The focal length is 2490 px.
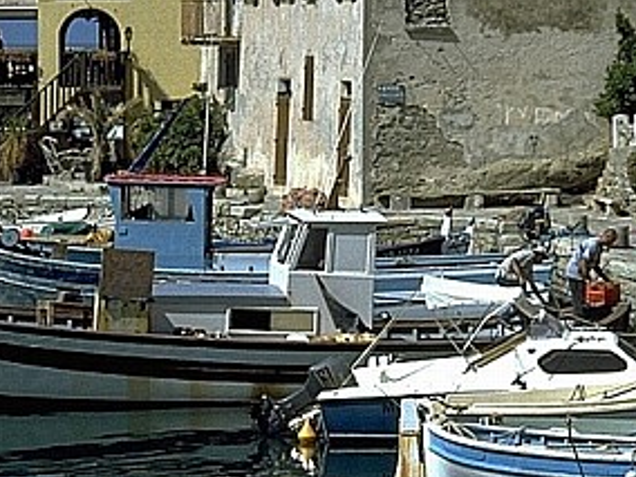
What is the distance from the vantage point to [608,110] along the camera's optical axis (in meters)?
43.7

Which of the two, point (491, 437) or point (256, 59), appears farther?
point (256, 59)

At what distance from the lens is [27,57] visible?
63972 millimetres

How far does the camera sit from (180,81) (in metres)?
62.7

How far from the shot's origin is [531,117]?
4406cm

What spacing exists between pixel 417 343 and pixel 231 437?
7.92 ft

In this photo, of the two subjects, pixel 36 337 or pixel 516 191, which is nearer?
pixel 36 337

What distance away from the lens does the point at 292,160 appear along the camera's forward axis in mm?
48385

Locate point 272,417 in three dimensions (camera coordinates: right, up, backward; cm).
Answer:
(-49, -191, -2667)

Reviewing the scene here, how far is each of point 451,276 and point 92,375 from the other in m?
6.42

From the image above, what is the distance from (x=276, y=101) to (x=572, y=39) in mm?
7581

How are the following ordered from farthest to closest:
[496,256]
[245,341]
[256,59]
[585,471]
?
[256,59], [496,256], [245,341], [585,471]

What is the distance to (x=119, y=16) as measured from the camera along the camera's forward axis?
2493 inches

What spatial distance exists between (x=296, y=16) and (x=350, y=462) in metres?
23.6

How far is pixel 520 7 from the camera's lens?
43.8 metres

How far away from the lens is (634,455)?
69.7 feet

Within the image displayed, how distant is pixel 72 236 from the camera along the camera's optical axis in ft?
146

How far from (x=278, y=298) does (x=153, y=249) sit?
3360 millimetres

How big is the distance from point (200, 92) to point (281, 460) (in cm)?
3105

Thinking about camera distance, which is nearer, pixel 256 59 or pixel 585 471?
pixel 585 471

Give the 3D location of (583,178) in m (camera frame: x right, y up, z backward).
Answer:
(4.74, 1.08, -44.38)

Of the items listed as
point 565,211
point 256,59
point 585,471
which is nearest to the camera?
point 585,471

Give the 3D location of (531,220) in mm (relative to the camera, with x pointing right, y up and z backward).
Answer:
(3278, 274, -38090)
